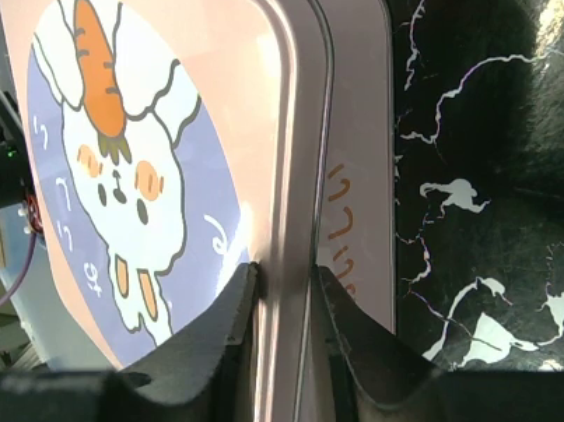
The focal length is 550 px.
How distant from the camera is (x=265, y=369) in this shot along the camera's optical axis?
0.506ft

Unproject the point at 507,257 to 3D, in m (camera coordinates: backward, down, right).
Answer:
(-0.158, 0.014, 0.065)

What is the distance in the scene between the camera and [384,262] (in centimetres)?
18.4

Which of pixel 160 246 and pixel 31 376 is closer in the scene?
pixel 31 376

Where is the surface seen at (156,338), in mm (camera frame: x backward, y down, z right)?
(-215, 50, -49)

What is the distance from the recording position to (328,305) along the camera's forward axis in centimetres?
11.0

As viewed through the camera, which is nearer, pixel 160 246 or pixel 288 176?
pixel 288 176

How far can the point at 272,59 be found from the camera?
4.80 inches

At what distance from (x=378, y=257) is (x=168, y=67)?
89 mm

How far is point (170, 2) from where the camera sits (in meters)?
0.144

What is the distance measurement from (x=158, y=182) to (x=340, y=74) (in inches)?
2.73

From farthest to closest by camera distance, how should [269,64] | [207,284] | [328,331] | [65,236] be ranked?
[65,236]
[207,284]
[269,64]
[328,331]

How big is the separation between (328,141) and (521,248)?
62 millimetres

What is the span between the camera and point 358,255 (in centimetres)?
17.2

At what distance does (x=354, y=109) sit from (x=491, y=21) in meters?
0.042

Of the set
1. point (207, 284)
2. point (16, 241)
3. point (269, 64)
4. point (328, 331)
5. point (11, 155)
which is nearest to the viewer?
point (328, 331)

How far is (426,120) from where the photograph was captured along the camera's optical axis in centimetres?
16.5

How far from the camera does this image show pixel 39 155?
266 millimetres

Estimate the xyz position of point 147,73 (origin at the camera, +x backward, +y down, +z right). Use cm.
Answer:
(-16.4, -4.1, -4.0)

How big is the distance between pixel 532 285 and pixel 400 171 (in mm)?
54

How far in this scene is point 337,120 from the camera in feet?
0.492

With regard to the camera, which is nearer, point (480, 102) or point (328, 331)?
point (328, 331)

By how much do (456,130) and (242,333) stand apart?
9.5 cm
